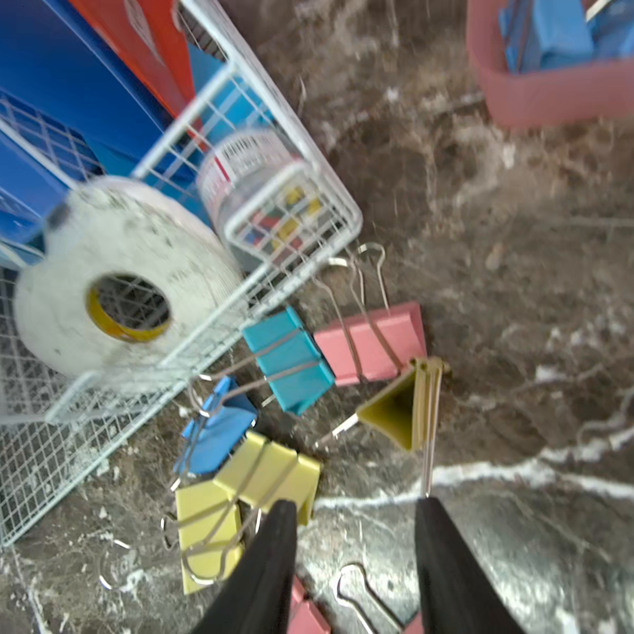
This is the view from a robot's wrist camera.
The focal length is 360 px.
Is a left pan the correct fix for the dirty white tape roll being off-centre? Yes.
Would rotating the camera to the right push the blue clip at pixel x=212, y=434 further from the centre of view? Yes.
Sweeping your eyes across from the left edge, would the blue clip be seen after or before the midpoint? Before.
